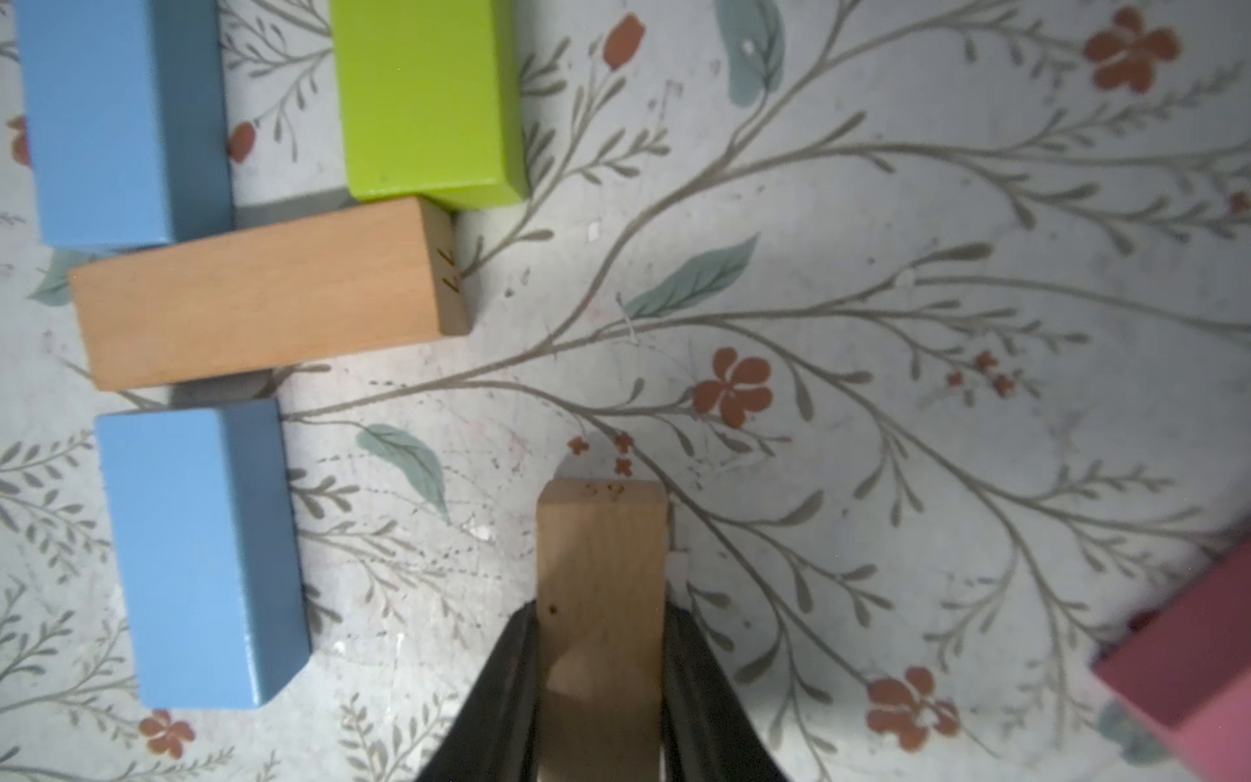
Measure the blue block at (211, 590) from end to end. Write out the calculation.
True span: about 6.0 cm
Edge pixels: (185, 410), (228, 708)
Span in the image = sqrt((228 - 185)^2 + (708 - 410)^2) = 301 px
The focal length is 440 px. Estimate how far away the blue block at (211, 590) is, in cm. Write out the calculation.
Depth = focal length * true span / span in the image = 440 * 6.0 / 301 = 8.8 cm
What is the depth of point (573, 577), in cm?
8.3
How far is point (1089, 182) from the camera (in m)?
0.08
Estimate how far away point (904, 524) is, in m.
0.09
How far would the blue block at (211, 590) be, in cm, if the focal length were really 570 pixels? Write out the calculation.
Depth = focal length * true span / span in the image = 570 * 6.0 / 301 = 11.4 cm
